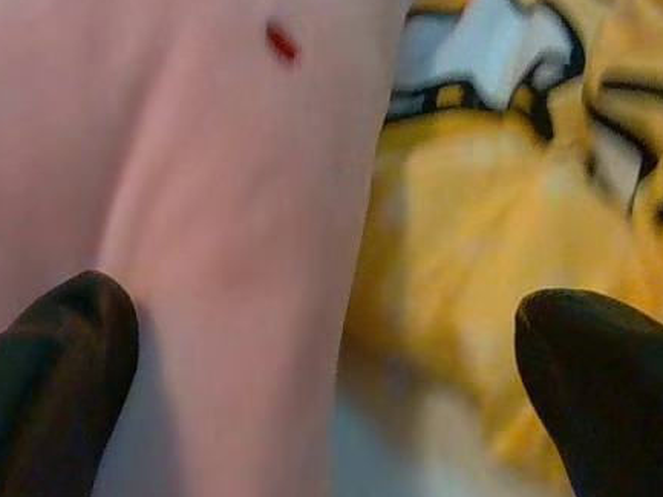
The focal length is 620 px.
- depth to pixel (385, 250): 16.6 centimeters
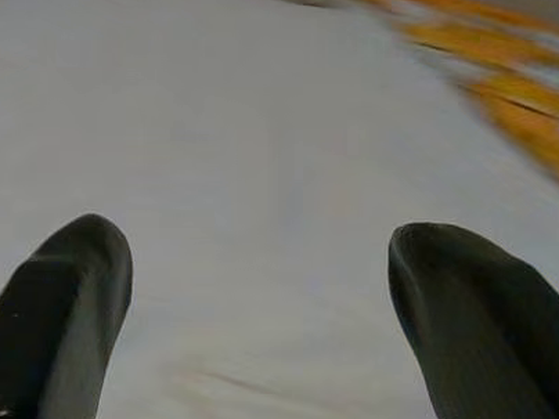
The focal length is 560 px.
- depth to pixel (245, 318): 31.3 centimeters
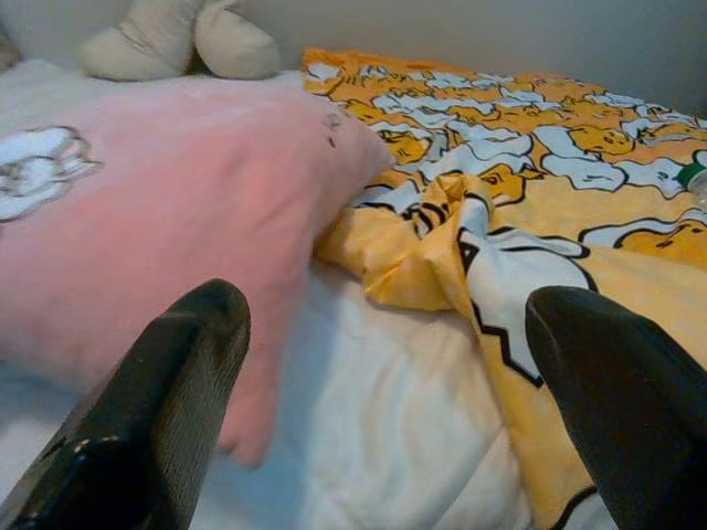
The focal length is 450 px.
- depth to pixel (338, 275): 37.4 centimeters
